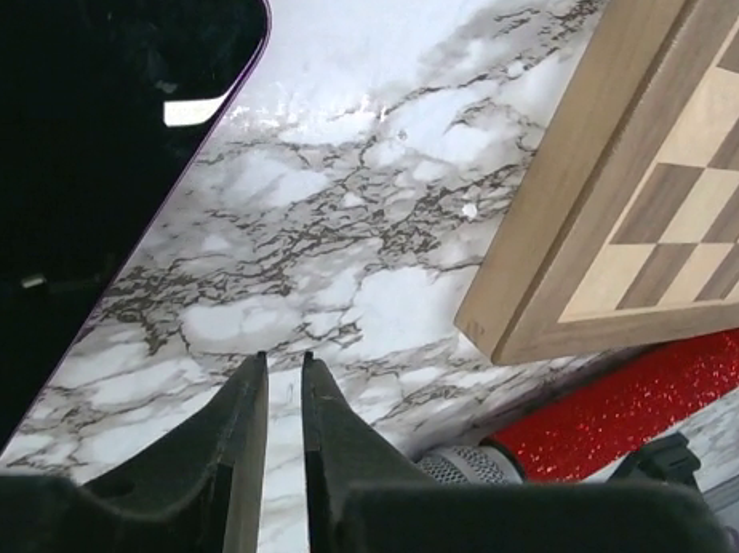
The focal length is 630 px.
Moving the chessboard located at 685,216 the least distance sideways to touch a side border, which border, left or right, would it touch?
Right.

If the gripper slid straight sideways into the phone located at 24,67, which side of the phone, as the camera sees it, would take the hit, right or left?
Right.

